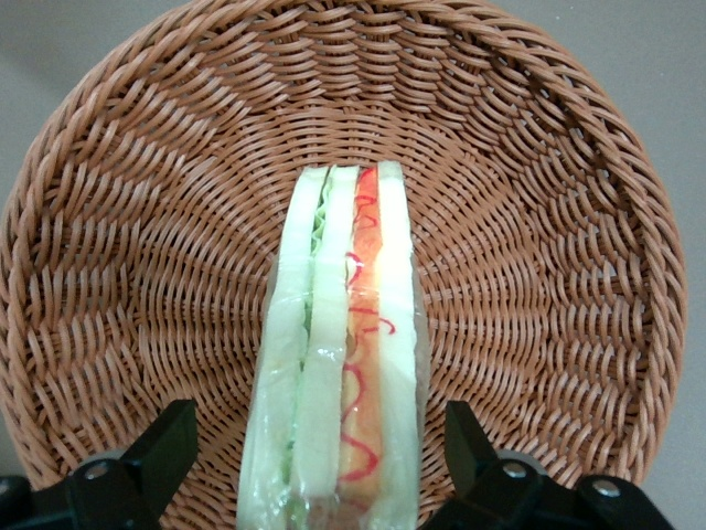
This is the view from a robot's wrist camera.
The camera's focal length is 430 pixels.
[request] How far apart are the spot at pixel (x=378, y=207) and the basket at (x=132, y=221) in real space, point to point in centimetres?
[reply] approximately 12.7 centimetres
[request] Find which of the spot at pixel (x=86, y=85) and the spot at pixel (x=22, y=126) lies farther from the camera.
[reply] the spot at pixel (x=22, y=126)
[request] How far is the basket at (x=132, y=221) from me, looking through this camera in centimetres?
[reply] approximately 21.3 centimetres
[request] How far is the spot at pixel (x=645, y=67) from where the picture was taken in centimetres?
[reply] approximately 23.1 centimetres
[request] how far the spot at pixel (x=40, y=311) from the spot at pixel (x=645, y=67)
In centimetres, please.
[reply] approximately 32.5 centimetres
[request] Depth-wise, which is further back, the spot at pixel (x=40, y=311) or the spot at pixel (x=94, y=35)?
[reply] the spot at pixel (x=94, y=35)
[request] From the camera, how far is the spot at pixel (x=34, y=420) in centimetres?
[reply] approximately 18.3 centimetres
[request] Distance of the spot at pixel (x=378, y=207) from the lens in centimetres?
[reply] approximately 17.4 centimetres
